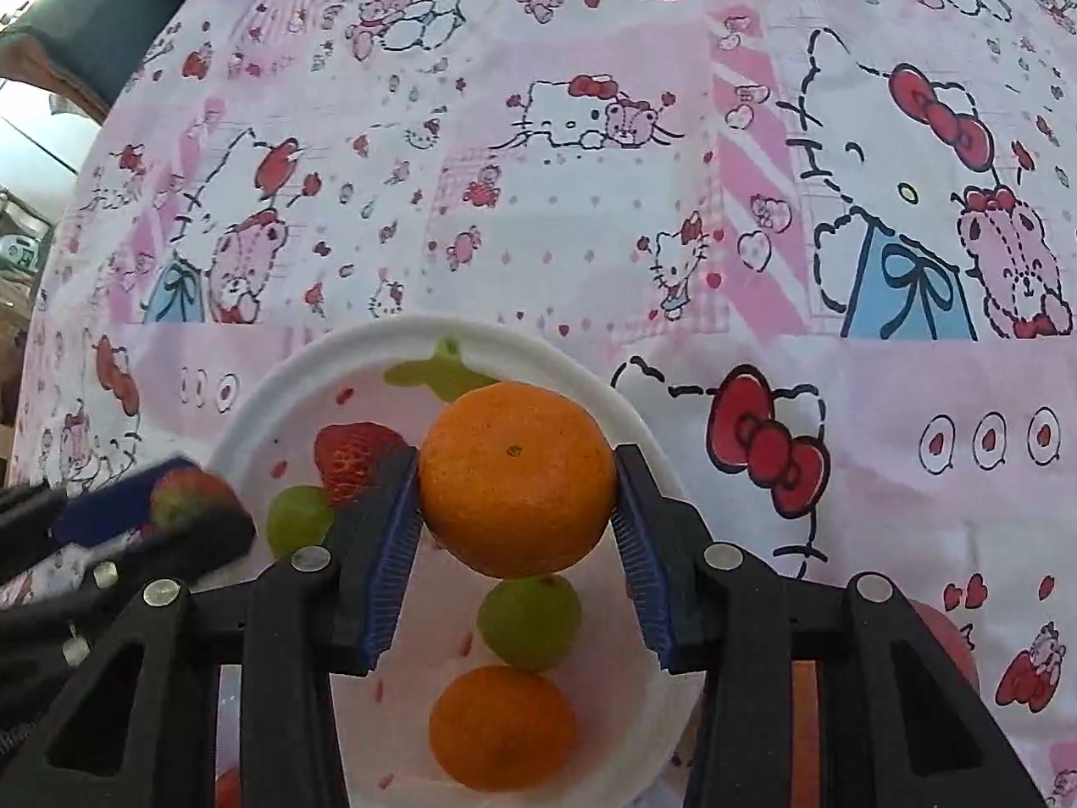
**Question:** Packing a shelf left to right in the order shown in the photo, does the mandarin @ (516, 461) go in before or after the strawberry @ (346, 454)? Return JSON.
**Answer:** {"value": "after"}

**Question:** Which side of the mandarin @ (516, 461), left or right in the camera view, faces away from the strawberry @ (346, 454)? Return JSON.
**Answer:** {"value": "right"}

